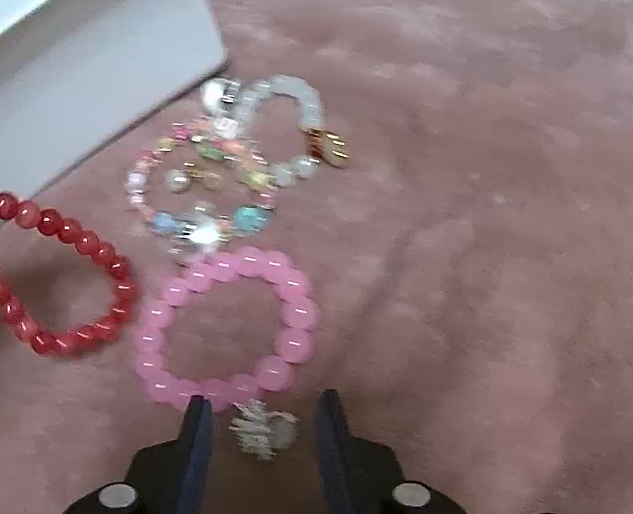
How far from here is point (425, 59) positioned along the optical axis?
0.218 meters

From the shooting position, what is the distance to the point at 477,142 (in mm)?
187

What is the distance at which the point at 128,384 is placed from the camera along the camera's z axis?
16.5 centimetres

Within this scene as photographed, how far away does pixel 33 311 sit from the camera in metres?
0.184

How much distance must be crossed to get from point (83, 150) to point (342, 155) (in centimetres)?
14.4

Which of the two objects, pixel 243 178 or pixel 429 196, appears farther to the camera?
pixel 243 178

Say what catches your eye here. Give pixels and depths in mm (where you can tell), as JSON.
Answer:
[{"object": "pink blanket", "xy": [568, 236], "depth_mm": 149}, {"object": "multicoloured bracelet", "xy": [199, 183]}, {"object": "white tray", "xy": [20, 68], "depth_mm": 176}, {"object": "silver charm", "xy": [263, 431], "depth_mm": 147}, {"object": "white bead bracelet", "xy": [295, 122]}, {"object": "pink bead bracelet", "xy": [229, 325]}]

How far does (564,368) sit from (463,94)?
0.130 meters

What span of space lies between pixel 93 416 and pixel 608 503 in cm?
17.7

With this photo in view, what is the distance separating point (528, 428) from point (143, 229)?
176 mm

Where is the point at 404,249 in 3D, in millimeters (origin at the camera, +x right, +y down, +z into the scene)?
(34, -3, 178)

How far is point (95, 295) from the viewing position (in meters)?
0.189

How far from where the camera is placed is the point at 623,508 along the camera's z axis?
0.092m

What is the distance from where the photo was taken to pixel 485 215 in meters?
0.172

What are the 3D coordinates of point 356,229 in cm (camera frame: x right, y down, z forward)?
(1.6, -1.1, 18.7)

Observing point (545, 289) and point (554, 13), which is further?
point (554, 13)

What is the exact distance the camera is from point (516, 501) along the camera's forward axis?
0.110 m

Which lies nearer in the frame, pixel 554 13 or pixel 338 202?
pixel 338 202
